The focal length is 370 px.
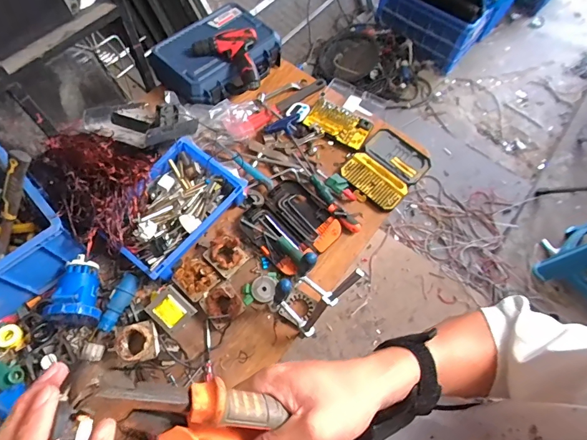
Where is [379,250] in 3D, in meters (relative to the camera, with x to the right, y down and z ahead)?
(0.426, 0.153, 1.810)

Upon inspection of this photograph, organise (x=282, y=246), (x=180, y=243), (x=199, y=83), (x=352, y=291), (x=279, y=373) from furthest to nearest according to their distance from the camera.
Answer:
(x=352, y=291) > (x=199, y=83) > (x=282, y=246) > (x=180, y=243) > (x=279, y=373)

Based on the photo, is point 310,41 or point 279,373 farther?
point 310,41

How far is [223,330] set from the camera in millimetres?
841

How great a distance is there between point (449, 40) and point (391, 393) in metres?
2.534

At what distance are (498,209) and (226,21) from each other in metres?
1.840

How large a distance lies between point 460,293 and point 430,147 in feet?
3.494

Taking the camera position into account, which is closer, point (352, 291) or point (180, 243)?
point (180, 243)

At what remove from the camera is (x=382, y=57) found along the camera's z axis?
7.507 ft

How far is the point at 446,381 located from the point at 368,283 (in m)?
1.388

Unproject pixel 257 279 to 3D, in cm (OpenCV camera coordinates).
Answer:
(-8.6, 14.4, 88.2)

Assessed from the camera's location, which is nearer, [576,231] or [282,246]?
[282,246]

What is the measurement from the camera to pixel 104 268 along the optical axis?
2.893 ft

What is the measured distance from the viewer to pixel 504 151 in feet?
8.336

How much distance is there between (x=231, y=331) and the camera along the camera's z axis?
33.51 inches

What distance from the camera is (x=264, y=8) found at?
2030mm

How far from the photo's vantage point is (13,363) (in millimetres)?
777

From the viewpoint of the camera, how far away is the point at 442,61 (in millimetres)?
2406

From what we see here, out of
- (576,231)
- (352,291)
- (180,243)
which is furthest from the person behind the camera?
(576,231)

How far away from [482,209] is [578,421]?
2059 mm

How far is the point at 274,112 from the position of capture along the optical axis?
112.1 centimetres

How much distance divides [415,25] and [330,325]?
1.983 metres

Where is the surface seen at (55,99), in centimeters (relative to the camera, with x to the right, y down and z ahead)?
(-84.2, -42.8, 129.6)
